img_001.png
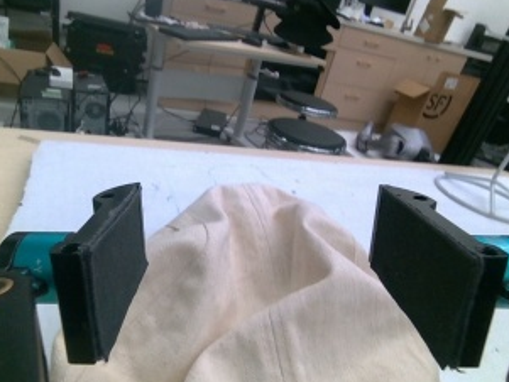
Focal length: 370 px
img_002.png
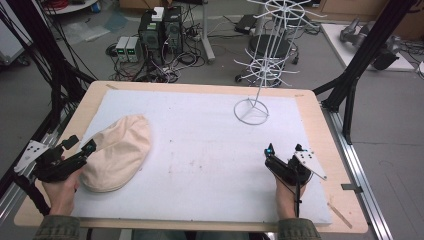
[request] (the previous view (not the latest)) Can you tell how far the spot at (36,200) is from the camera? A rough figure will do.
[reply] About 0.3m.
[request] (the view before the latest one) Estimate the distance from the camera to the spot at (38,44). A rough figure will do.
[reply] About 2.2m.
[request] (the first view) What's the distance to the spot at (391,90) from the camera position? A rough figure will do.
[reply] About 3.3m.
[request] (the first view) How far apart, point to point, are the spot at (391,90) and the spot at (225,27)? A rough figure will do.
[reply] About 1.9m.
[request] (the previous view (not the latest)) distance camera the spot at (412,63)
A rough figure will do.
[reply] About 3.2m.
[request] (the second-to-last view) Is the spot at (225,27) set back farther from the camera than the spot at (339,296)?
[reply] Yes.
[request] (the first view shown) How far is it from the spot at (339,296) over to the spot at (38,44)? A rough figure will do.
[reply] About 2.7m.
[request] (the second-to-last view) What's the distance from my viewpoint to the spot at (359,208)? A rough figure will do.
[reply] About 0.4m.
